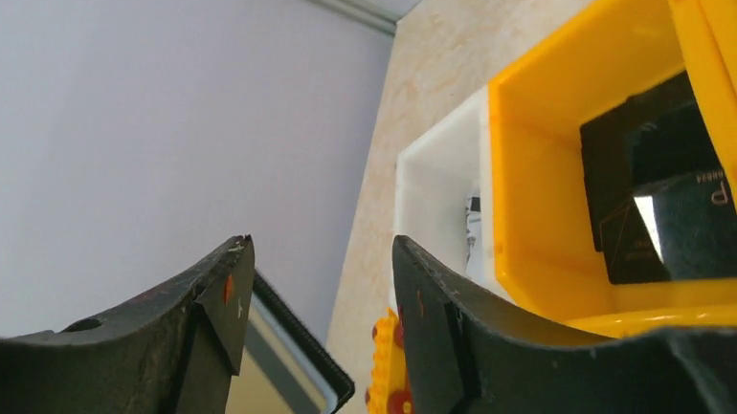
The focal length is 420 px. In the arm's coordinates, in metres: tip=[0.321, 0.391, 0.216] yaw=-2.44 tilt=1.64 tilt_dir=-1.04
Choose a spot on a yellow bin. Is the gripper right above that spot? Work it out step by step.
Yellow bin: at (657, 29)
Spot straight below the gripper: (681, 351)
Offset right in the image ≈ 0.107 m (measured parallel to the ground, though from here the point appears left of the landing spot)
Offset up in the image ≈ 0.117 m
Image right, in the arm's axes = (cos(yaw), sin(yaw)) = (cos(-2.44), sin(-2.44)) = (-0.764, -0.645)
Image up, in the arm's axes = (-sin(yaw), cos(yaw)) = (0.645, -0.764)
Move = offset right · image right + offset up · image up = 0.107 · (-0.764, -0.645) + 0.117 · (0.645, -0.764) = (-0.006, -0.158) m
Goal = tip + move = (0.321, 0.391) + (-0.006, -0.158) = (0.315, 0.233) m
Distance to move = √((-0.006)² + (-0.158)²) = 0.158 m
Lined up (within 0.02 m)? 0.158 ≥ 0.02, so no
